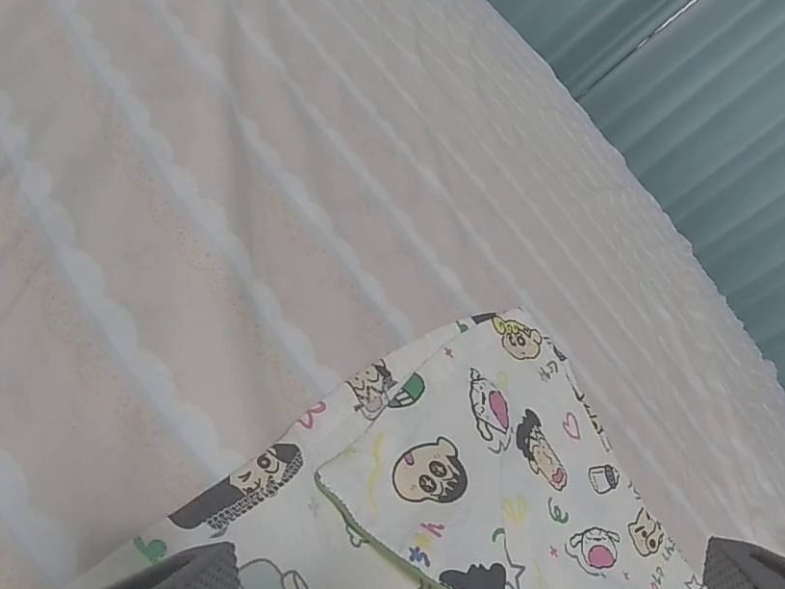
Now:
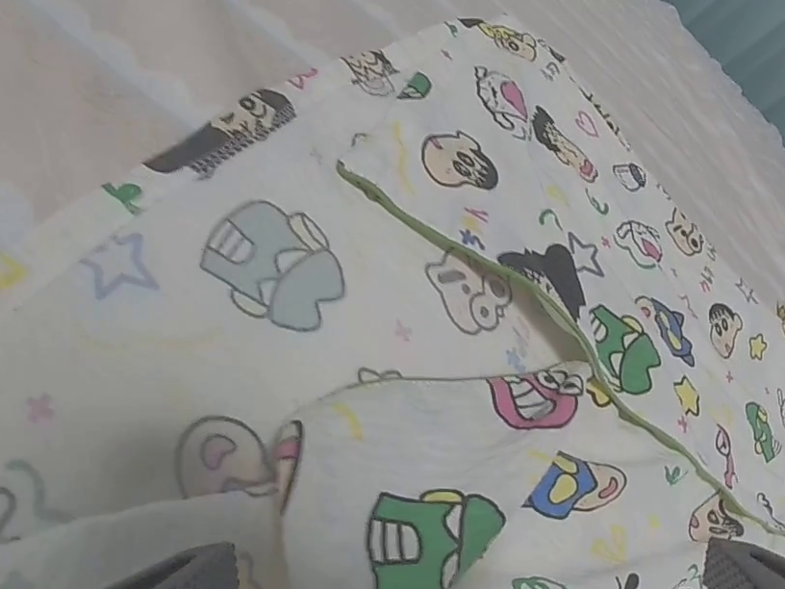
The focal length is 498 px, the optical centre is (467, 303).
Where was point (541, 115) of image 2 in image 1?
[528, 418]
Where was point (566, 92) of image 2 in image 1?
[558, 393]
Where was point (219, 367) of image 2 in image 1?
out of view
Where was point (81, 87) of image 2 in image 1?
[122, 420]
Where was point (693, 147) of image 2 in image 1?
[677, 419]
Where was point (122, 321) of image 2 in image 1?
out of view
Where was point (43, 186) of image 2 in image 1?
[85, 527]
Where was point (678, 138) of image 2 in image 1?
[664, 412]
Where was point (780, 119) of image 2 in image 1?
[779, 347]
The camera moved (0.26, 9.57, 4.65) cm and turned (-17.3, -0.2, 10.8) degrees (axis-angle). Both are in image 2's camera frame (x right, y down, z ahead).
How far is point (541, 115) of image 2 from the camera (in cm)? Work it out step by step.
Match in image 1: (528, 418)
Lens distortion: too large to triangulate
Depth ≈ 32.7 cm
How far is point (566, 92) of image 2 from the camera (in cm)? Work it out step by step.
Match in image 1: (558, 393)
Lens distortion: too large to triangulate
Depth ≈ 35.3 cm
